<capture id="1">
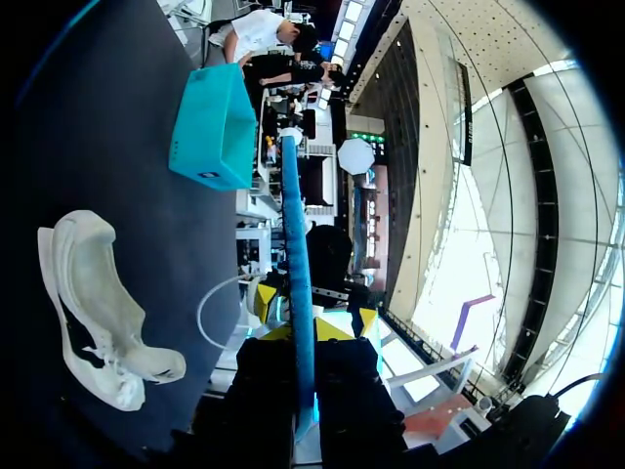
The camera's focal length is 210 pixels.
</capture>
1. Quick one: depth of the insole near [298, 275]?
7 cm.
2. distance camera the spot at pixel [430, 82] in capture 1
396 cm.
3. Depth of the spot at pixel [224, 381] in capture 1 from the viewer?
162 cm.
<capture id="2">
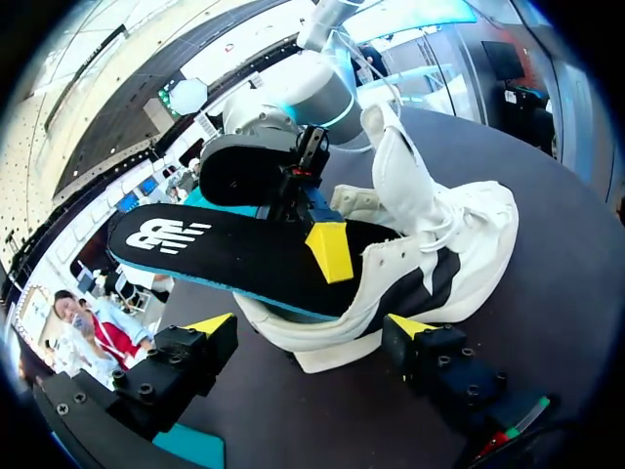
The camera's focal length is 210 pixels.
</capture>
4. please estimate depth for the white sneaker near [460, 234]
12 cm.
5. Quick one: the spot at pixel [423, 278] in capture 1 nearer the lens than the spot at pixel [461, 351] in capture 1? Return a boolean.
False
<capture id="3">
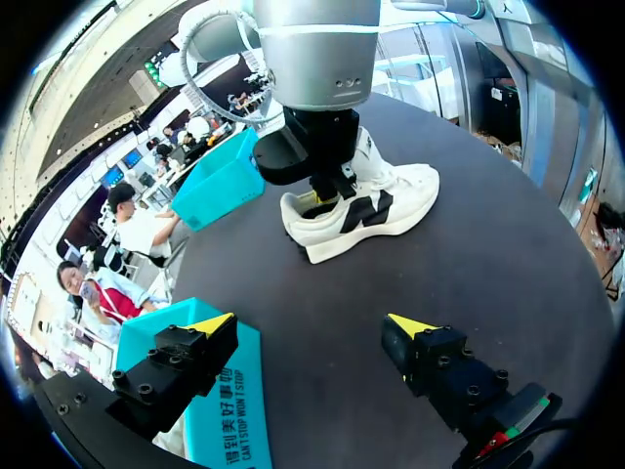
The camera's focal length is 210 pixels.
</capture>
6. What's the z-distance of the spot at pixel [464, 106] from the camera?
125 cm.
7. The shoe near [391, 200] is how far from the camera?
30 cm.
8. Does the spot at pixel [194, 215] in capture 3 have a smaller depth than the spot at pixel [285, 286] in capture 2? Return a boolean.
False
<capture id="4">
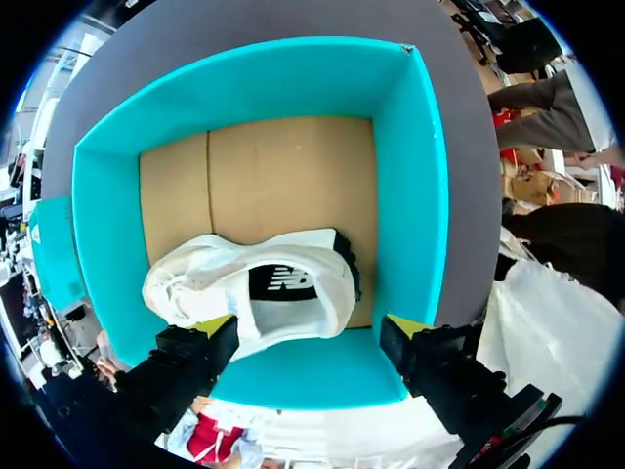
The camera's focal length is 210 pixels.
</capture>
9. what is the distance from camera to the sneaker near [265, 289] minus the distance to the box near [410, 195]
8 cm.
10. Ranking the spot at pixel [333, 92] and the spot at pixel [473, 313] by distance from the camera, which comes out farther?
The spot at pixel [473, 313].
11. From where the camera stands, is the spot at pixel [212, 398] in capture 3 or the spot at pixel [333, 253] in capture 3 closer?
The spot at pixel [212, 398] in capture 3.
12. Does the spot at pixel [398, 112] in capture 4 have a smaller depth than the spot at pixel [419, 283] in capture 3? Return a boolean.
True
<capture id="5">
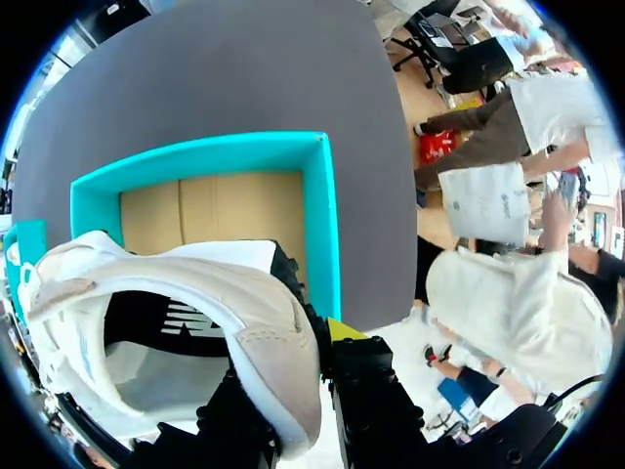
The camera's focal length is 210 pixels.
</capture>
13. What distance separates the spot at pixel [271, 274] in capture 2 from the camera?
12 cm.
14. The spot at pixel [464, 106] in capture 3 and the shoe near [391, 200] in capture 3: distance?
206 cm.
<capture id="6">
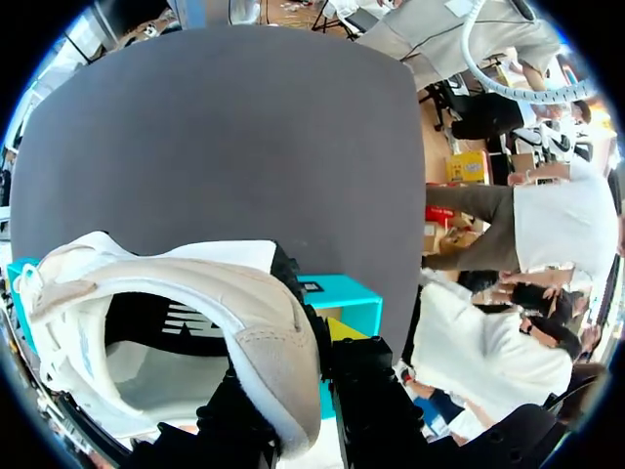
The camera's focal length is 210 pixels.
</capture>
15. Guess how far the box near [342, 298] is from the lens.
30 cm.
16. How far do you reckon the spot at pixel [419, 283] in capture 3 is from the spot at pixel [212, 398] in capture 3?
31 cm.
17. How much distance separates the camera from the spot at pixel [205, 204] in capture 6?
35 cm.
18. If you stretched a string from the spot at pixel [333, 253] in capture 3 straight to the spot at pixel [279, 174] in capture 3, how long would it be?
18 cm.
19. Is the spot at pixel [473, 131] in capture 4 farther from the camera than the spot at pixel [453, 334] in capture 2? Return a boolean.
True
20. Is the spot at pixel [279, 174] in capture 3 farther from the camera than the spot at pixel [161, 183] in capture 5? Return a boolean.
False
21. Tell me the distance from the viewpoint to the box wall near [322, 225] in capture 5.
24 cm.
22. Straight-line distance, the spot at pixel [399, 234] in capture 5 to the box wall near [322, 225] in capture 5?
23 cm.
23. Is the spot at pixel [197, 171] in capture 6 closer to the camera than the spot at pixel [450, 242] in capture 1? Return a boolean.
True
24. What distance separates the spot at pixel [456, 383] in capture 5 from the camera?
146 cm.
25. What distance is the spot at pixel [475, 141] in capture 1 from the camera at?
366 cm.
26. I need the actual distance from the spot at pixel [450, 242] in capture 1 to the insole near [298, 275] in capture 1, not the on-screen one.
578 cm.
